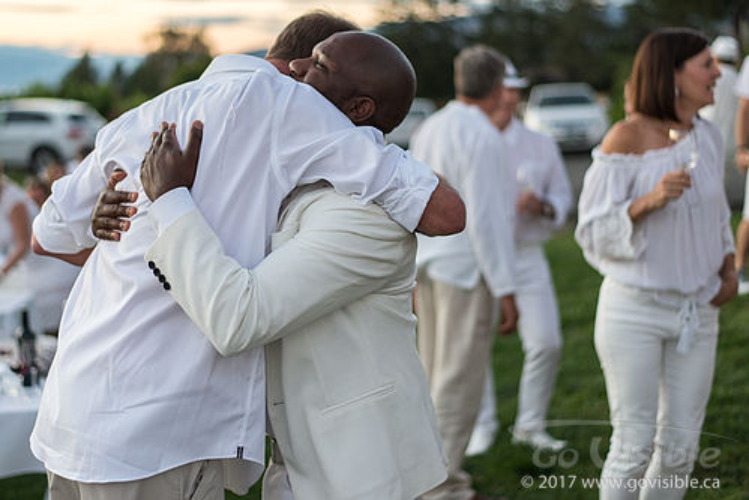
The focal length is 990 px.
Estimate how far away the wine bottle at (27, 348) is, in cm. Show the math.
Endpoints: (25, 310), (28, 386)
Real size: about 30.9 cm
Size in pixels = sqrt((28 - 25)^2 + (386 - 310)^2) = 76 px
Depth = focal length * real size / size in pixels = 990 * 30.9 / 76 = 402.5 cm
